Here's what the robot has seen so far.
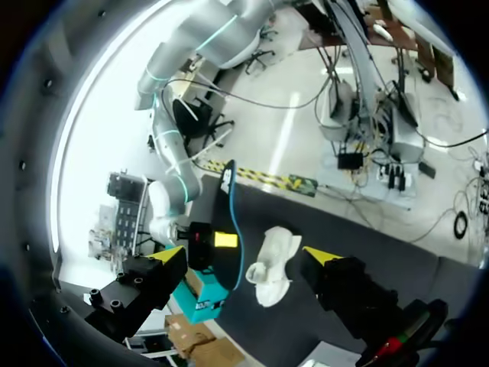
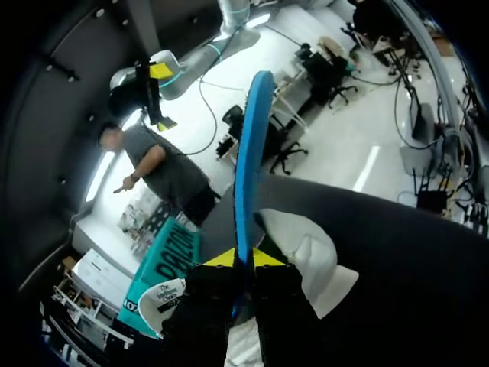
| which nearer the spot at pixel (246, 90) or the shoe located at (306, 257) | shoe located at (306, 257) |
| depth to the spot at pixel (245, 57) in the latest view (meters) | 2.7 |
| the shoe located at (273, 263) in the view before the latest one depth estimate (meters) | 0.4 |
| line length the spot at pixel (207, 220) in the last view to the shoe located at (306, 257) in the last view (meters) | 0.7 |
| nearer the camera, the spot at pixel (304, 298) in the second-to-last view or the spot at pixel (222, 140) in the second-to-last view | spot at pixel (304, 298) in the second-to-last view |
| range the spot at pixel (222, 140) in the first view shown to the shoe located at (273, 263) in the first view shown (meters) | 2.2 |
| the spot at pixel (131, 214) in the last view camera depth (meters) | 2.7 |
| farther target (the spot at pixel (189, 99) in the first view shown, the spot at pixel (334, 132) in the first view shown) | spot at pixel (189, 99) in the first view shown |
